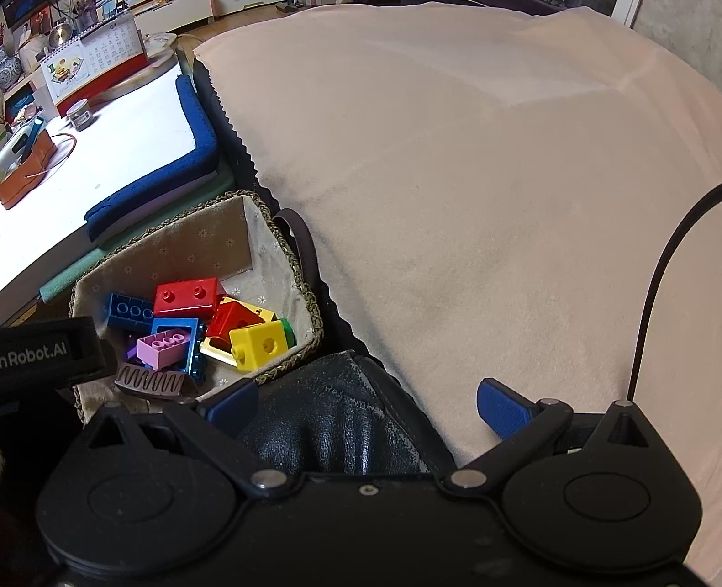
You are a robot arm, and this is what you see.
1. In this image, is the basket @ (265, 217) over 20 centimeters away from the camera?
Yes.
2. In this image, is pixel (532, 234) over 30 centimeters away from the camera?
No.
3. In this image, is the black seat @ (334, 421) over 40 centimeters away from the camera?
No.
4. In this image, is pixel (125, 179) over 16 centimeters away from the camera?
Yes.
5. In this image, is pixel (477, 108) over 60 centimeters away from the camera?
No.
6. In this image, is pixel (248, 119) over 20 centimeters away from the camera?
Yes.
